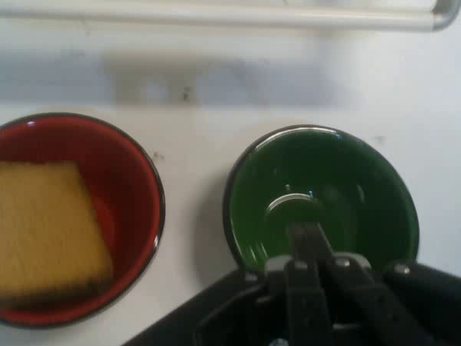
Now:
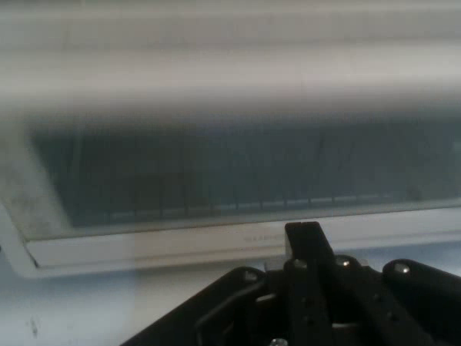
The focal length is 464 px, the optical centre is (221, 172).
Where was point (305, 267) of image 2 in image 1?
on the gripper
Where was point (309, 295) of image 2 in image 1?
on the gripper
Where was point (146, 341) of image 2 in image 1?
on the gripper
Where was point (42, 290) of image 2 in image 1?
out of view
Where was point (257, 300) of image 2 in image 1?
moved
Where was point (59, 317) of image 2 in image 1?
out of view
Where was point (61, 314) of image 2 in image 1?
out of view
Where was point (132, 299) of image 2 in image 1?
out of view
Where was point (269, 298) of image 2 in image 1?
moved
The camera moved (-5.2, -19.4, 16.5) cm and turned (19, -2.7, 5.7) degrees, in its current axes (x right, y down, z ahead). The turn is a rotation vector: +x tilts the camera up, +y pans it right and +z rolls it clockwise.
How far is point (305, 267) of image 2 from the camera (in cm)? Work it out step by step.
Same point in image 1: it moves with the camera, so can't triangulate
Depth by eye: about 13.2 cm
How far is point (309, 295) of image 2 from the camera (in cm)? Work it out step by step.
Same point in image 1: it moves with the camera, so can't triangulate
Depth by eye: about 11.6 cm
